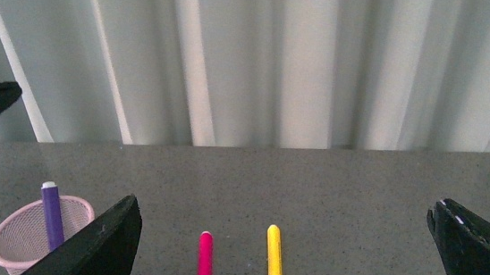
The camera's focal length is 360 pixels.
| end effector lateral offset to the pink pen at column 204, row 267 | left: 63 millimeters |
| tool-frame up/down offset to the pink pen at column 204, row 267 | down: 276 millimeters |
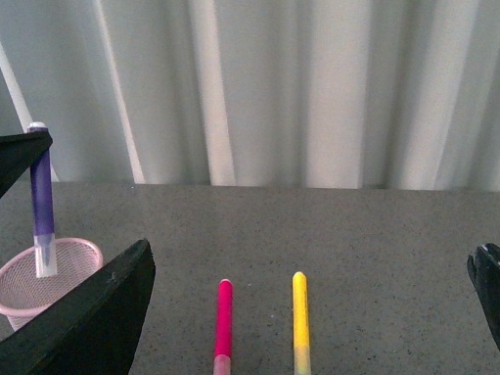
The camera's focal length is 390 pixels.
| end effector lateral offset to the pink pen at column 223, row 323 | left: 63 millimeters |
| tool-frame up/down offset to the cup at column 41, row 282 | down: 203 millimeters |
